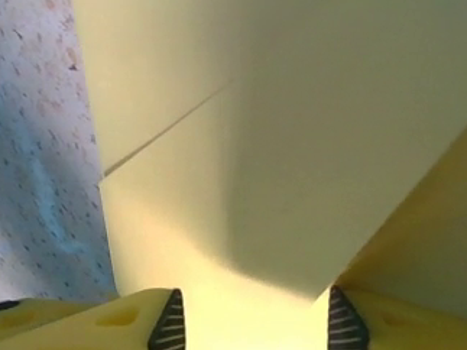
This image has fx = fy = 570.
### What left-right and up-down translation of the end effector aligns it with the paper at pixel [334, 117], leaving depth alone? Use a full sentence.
Depth aside, aligning with the paper at pixel [334, 117] needs a move of 1.0 cm to the right and 3.8 cm up.

